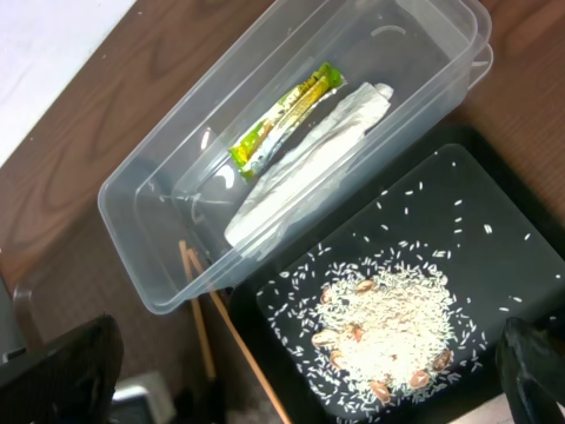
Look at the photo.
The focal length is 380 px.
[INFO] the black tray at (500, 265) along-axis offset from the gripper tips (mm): 192
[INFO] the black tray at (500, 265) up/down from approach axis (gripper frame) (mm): down: 98
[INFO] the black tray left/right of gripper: right
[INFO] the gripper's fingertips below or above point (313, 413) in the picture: above
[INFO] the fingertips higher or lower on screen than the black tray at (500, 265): lower
